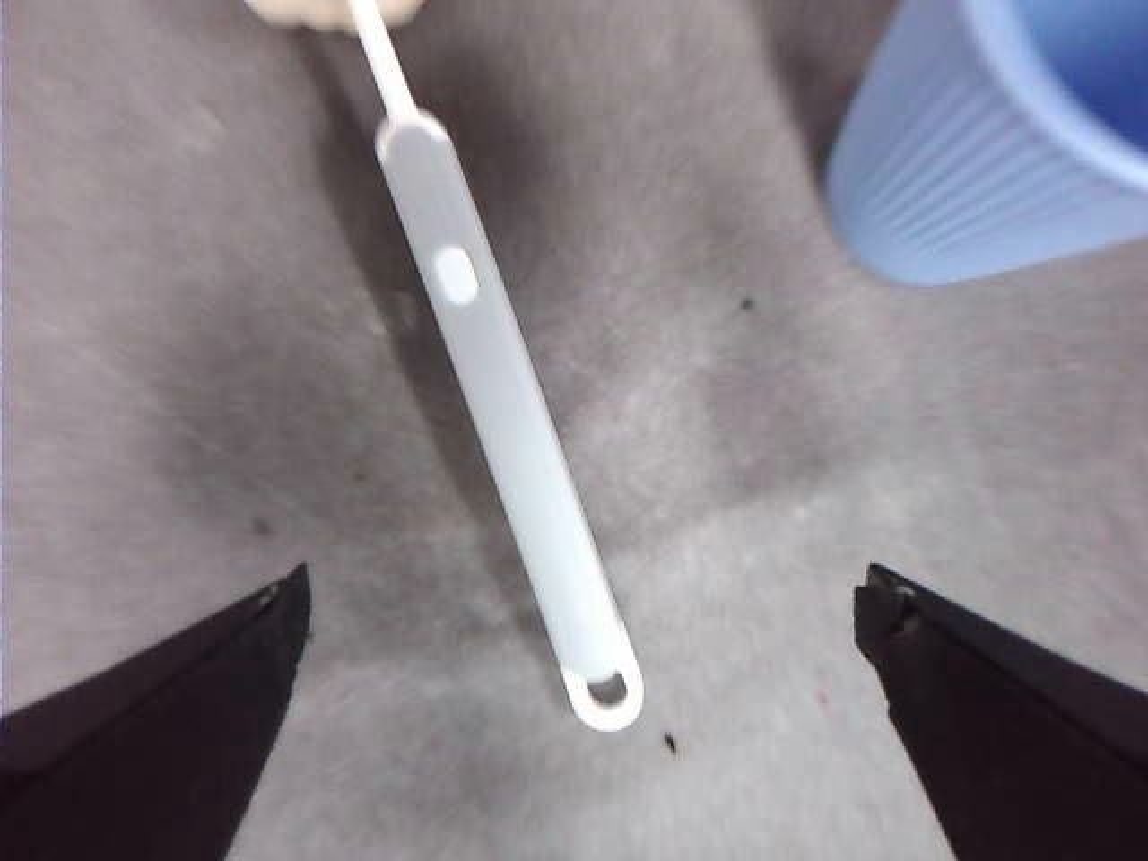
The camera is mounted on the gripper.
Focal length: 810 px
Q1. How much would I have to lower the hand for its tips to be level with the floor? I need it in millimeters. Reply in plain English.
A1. The drop is 89 millimetres.

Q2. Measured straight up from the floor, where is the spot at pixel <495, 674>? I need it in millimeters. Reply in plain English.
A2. Its height is 0 millimetres.

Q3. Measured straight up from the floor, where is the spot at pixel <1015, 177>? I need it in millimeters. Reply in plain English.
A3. It's 86 millimetres up.

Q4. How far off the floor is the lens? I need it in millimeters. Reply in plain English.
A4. It's 223 millimetres up.

